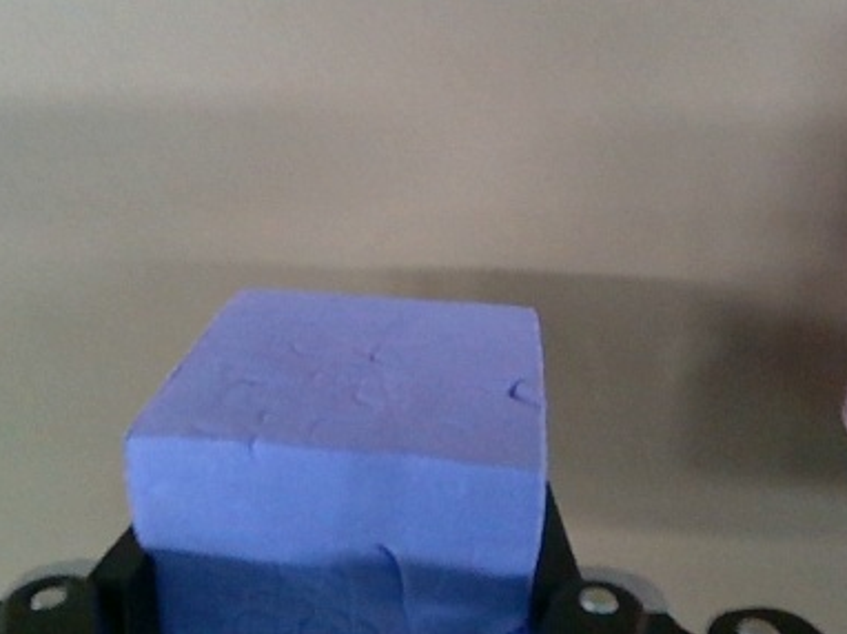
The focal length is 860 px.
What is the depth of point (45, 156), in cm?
22.7
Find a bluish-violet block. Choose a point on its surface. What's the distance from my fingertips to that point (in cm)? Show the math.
Where the fingertips would meet: at (356, 545), depth ≈ 16.4 cm
Bluish-violet block: at (338, 464), depth ≈ 11.8 cm
Ahead = object depth - fingertip depth = 11.8 - 16.4 = -4.6 cm
Right of the fingertips ≈ 0.0 cm
Down from the fingertips ≈ -2.9 cm
Total distance = √(ahead² + right² + down²) = √((-4.6)² + 0.0² + (-2.9)²) = 5.4 cm
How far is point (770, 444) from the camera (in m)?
0.23
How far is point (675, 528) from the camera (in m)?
0.24
